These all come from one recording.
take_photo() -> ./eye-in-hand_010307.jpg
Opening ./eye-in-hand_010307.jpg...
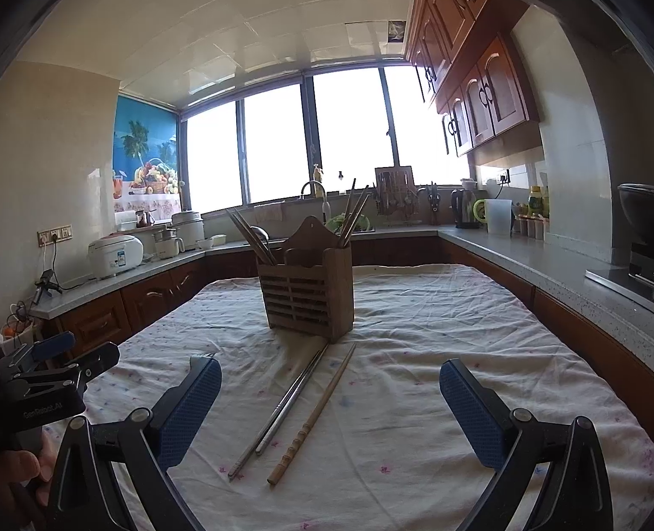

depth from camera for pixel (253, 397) 261mm
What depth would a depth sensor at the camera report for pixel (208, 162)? 2253mm
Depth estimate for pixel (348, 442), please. 188mm
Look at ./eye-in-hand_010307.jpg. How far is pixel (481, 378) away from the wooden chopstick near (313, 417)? 185mm
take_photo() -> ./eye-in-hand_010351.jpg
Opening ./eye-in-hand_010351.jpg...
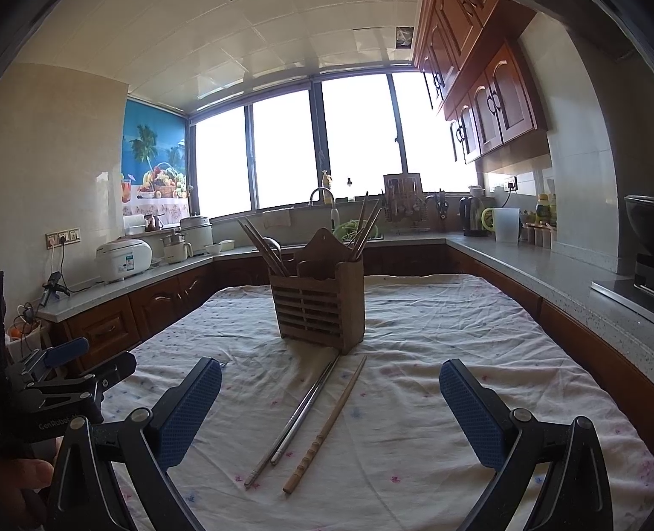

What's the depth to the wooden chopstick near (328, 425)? 232mm
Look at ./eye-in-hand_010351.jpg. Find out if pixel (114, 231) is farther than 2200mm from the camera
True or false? false
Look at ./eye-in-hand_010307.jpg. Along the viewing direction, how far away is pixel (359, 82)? 1889mm
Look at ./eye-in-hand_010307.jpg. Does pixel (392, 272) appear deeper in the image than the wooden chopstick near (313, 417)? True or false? true
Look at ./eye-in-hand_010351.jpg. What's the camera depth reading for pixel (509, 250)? 791mm
